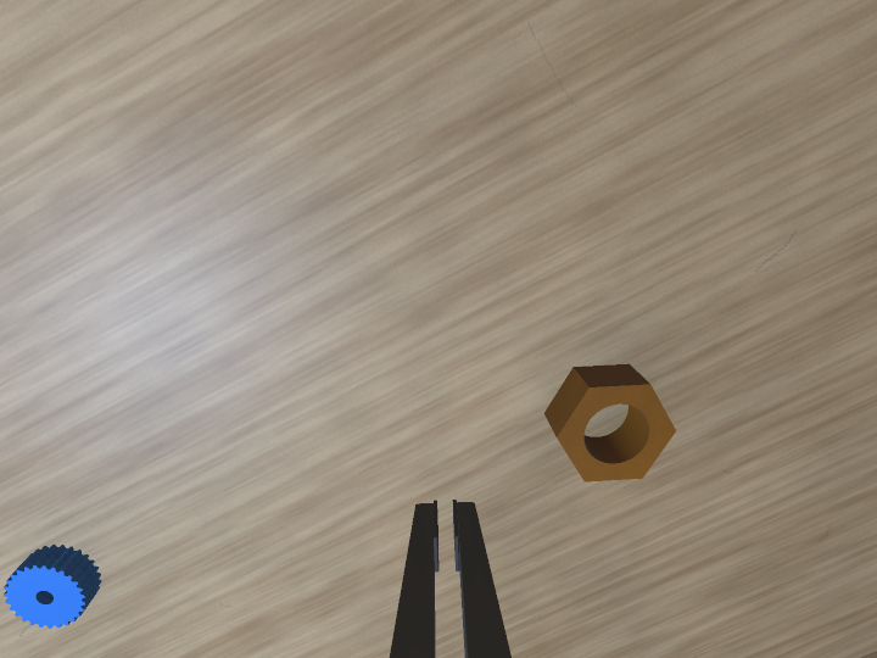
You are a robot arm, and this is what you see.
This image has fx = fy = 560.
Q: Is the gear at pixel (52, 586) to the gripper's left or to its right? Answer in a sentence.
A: Relative to the end effector, the gear at pixel (52, 586) falls on the left.
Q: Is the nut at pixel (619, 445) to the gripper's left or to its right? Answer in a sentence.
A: Relative to the end effector, the nut at pixel (619, 445) falls on the right.
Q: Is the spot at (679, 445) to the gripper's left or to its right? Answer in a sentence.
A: Relative to the end effector, the spot at (679, 445) falls on the right.
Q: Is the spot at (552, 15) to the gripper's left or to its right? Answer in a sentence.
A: Relative to the end effector, the spot at (552, 15) falls on the right.
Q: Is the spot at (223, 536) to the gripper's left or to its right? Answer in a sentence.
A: Relative to the end effector, the spot at (223, 536) falls on the left.
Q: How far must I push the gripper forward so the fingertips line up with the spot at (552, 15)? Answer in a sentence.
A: The forward distance from the fingertips along the gripper's pointing direction to the spot at (552, 15) is 0.067m.
